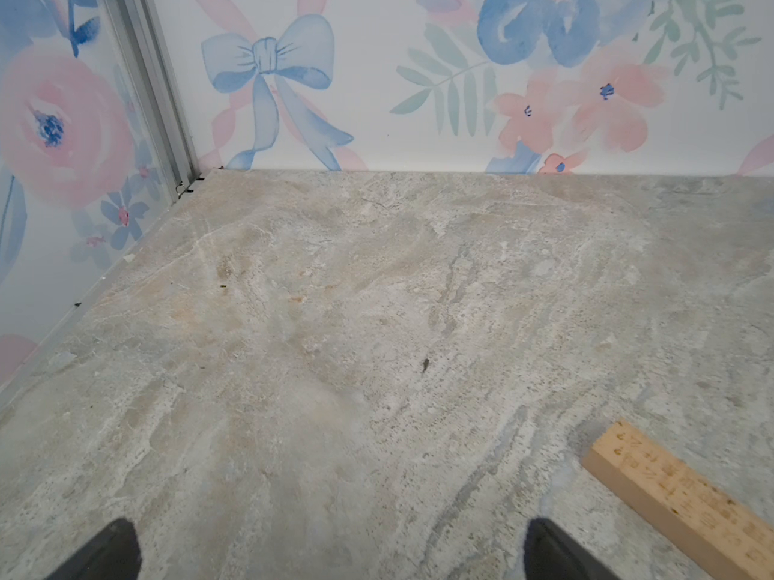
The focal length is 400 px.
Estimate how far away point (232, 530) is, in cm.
17.7
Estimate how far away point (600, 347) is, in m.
0.23
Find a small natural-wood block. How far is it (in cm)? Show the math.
Location: (744, 553)
Edges: (688, 555), (730, 498)
Size in the image = sqrt((730 - 688)^2 + (555 - 498)^2) = 71 px
True size ≈ 2.7 cm
Distance = focal length * true size / size in the image = 400 * 2.7 / 71 = 15.2 cm
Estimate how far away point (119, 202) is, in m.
0.41
